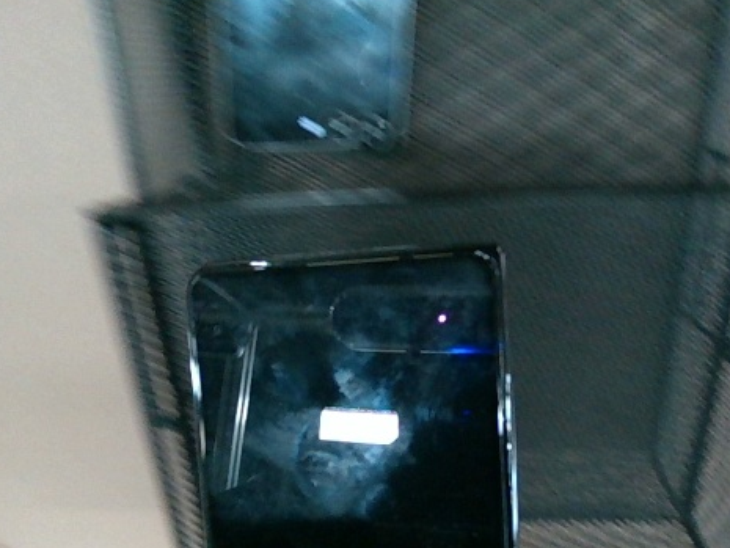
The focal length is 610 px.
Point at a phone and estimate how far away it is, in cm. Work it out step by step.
Pixel: (350, 376)
Edge pixels: (205, 506), (515, 487)
Size in the image = sqrt((515 - 205)^2 + (506 - 487)^2) = 311 px
Actual size ≈ 7.1 cm
Distance from the camera = focal length * actual size / size in the image = 610 * 7.1 / 311 = 13.9 cm
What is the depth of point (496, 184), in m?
0.33
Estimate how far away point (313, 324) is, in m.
0.13
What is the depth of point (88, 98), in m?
0.32
